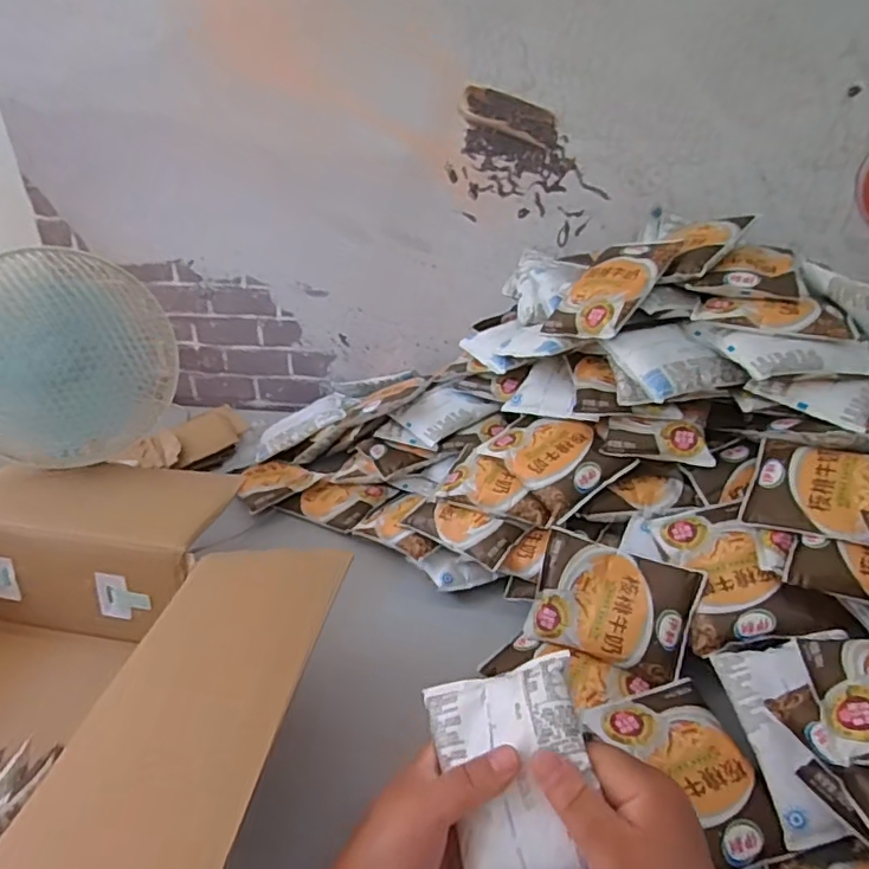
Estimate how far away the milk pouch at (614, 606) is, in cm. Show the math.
Edges: (537, 584), (688, 633)
Actual size ≈ 13.2 cm
Size in the image = sqrt((688 - 537)^2 + (633 - 584)^2) = 159 px
Focal length ≈ 670 px
Distance from the camera = focal length * actual size / size in the image = 670 * 13.2 / 159 = 55.6 cm
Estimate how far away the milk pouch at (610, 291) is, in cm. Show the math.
Edges: (542, 330), (679, 244)
Actual size ≈ 15.7 cm
Size in the image = sqrt((679 - 542)^2 + (330 - 244)^2) = 162 px
Distance from the camera = focal length * actual size / size in the image = 670 * 15.7 / 162 = 64.9 cm
